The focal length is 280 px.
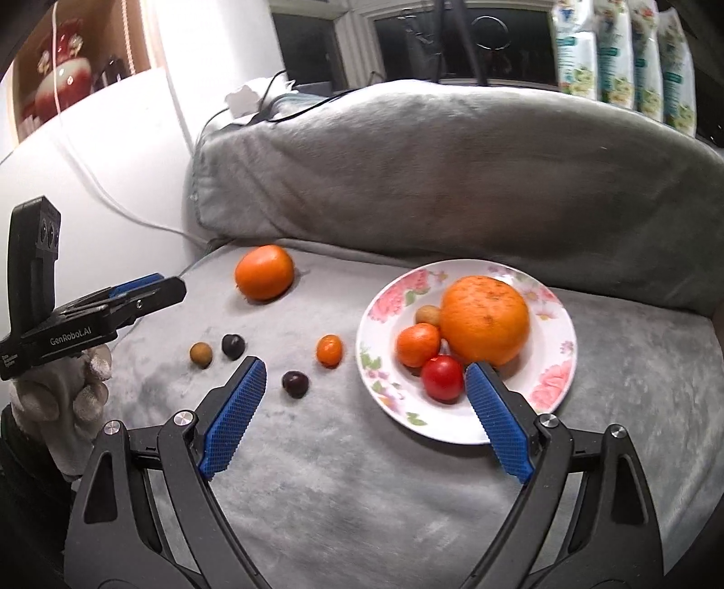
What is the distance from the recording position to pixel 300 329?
28.4cm

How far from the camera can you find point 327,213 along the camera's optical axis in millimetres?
332

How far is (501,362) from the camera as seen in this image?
0.586ft

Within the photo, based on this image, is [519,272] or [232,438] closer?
[232,438]

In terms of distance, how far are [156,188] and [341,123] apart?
0.359 meters

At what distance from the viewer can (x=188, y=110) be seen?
35.7 centimetres

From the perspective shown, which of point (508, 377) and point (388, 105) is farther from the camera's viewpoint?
point (388, 105)

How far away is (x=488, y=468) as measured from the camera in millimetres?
144

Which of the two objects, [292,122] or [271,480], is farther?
[292,122]

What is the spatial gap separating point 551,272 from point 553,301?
0.061 metres

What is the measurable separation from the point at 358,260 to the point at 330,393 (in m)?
0.189

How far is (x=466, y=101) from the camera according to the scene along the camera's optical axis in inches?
7.38

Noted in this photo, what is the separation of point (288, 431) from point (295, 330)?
0.113m

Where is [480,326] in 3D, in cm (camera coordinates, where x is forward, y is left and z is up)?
(17.4, -7.8, -2.7)

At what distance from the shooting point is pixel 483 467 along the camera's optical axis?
0.146 metres

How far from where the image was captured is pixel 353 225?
32.9 centimetres

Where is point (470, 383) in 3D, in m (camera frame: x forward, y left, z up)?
(0.107, -0.045, -0.042)
